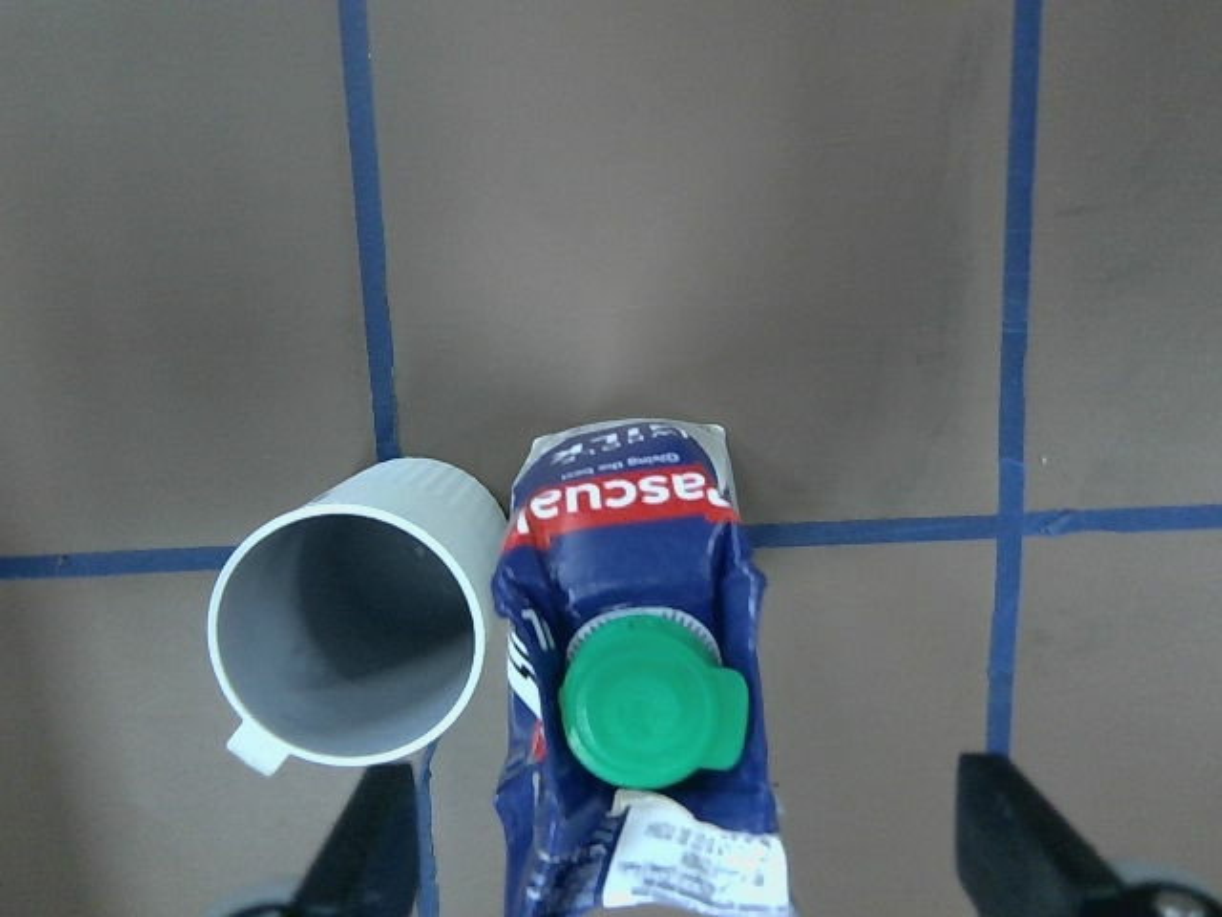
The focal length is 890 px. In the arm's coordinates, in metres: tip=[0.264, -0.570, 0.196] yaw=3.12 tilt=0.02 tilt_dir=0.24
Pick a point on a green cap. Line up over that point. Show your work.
Green cap: at (652, 707)
Where the gripper would land: (679, 771)
Gap right in the picture ≈ -0.004 m
Gap up in the picture ≈ 0.012 m
Picture right, in the arm's axes = (cos(yaw), sin(yaw)) = (cos(3.12), sin(3.12)) = (-1.000, 0.022)
Picture up, in the arm's axes = (-sin(yaw), cos(yaw)) = (-0.022, -1.000)
Move = gap right × picture right + gap up × picture up = -0.004 × (-1.000, 0.022) + 0.012 × (-0.022, -1.000) = (0.004, -0.012) m
Goal = tip + move = (0.264, -0.570) + (0.004, -0.012) = (0.268, -0.582) m
Length of the move = √(0.004² + (-0.012)²) = 0.013 m
Already lined up (within 0.02 m)? 0.013 < 0.02, so yes
